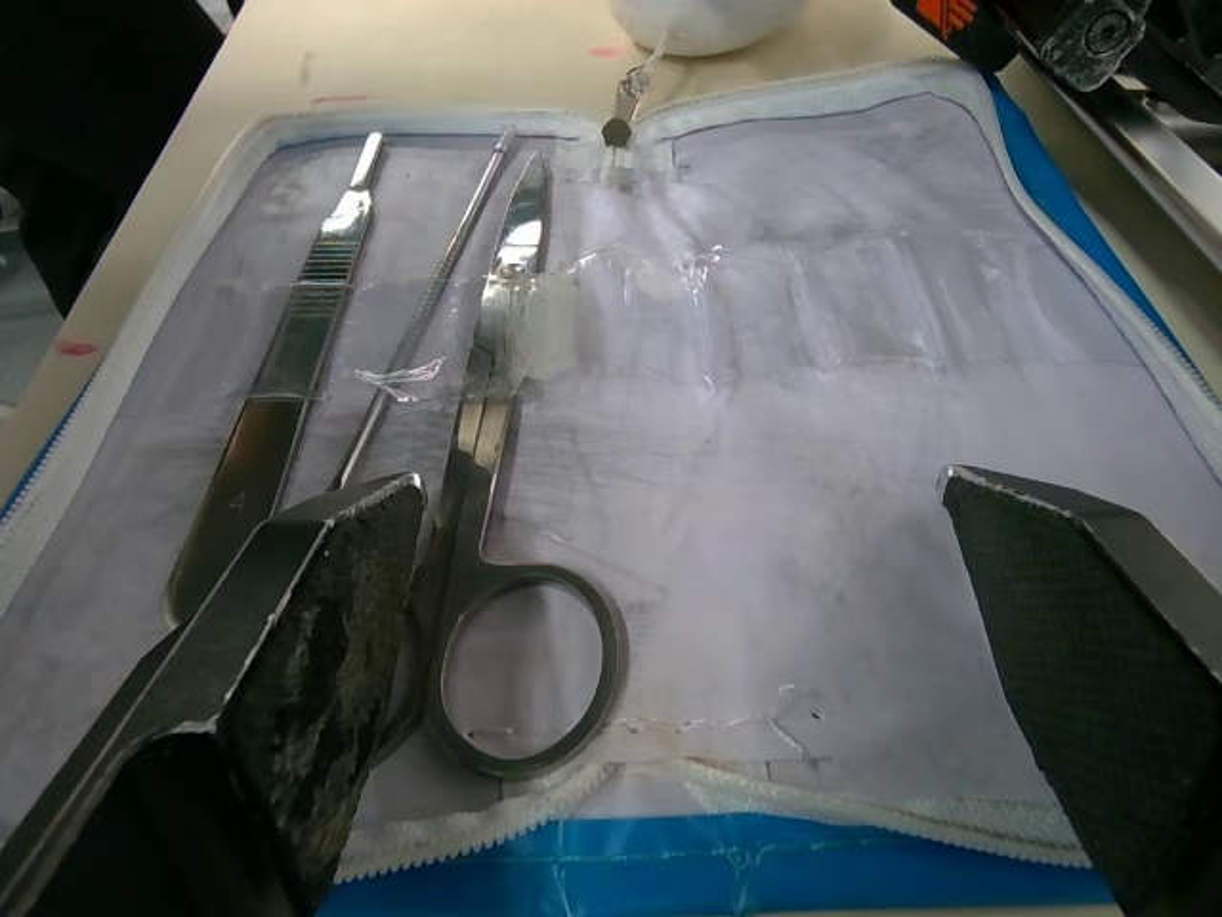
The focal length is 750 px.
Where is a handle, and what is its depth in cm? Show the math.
Position in the image: (503, 577)
Edge pixels: (476, 768), (573, 573)
Size in pixels = √((573 − 476)² + (768 − 573)²) = 218 px
Physical size ≈ 2.8 cm
Distance = focal length × physical size / size in pixels = 750 × 2.8 / 218 = 9.6 cm
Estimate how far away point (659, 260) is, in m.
0.14
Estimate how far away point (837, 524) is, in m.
0.11
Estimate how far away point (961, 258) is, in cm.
14.0
